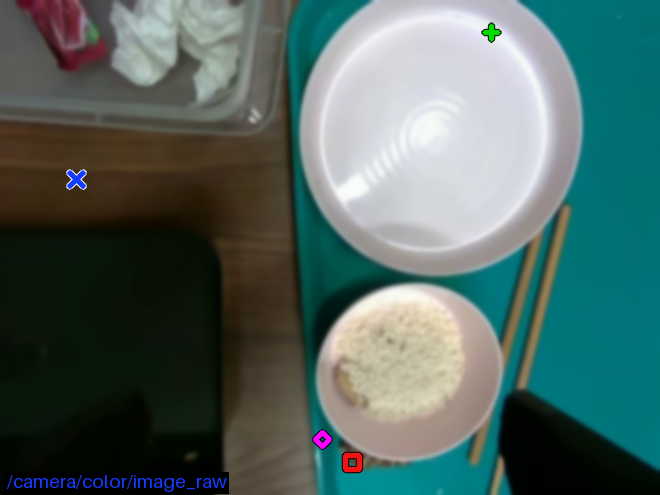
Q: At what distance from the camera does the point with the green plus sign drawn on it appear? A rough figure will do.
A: 0.29 m
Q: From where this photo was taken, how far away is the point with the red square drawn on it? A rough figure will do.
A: 0.32 m
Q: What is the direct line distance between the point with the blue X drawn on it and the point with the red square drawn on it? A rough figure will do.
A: 0.27 m
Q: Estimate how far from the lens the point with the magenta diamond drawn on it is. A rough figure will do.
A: 0.33 m
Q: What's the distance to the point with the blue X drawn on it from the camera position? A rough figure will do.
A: 0.30 m
